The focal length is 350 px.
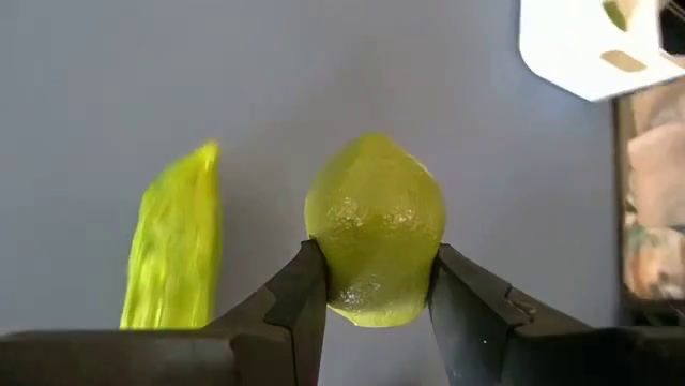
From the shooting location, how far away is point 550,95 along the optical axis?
0.387 m

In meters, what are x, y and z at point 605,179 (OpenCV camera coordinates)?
(0.296, -0.019, 0.391)

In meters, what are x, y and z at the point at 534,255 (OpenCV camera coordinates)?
(0.175, 0.055, 0.320)

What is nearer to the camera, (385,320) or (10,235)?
(385,320)

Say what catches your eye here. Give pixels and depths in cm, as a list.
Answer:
- small olive-green lime (374, 227): 9.1 cm
- light-green cucumber (171, 252): 16.5 cm

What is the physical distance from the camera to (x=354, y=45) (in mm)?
286

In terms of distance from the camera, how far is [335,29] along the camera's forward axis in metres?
0.281

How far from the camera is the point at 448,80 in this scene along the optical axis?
1.061ft

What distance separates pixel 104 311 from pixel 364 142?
17.2cm

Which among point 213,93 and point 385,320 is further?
point 213,93

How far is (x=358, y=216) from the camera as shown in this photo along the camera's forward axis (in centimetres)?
9.2

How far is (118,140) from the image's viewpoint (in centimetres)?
20.0

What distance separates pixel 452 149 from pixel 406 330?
0.516ft

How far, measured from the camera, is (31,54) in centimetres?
19.2

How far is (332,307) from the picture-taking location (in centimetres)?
10.2

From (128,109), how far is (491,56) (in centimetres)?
33.4

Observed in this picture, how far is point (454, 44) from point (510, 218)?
17.5 cm

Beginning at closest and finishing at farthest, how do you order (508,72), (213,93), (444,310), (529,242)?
(444,310), (213,93), (529,242), (508,72)
